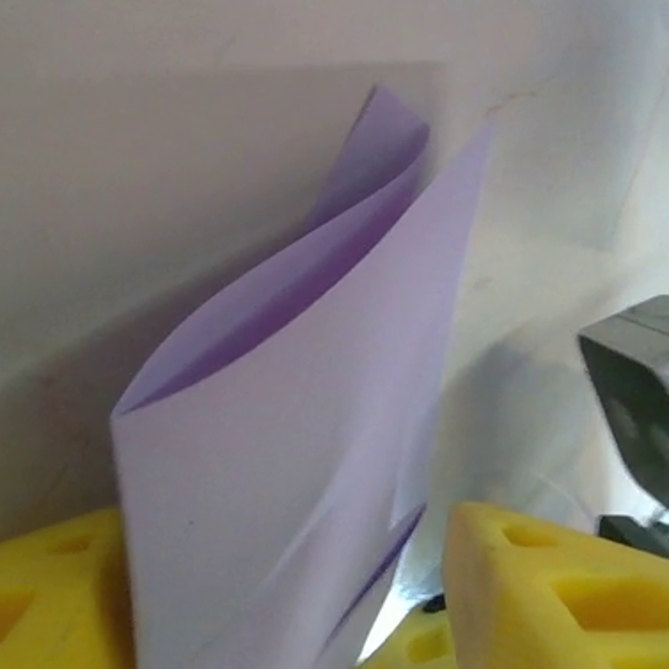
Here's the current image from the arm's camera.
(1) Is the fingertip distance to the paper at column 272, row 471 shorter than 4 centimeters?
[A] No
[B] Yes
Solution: [B]
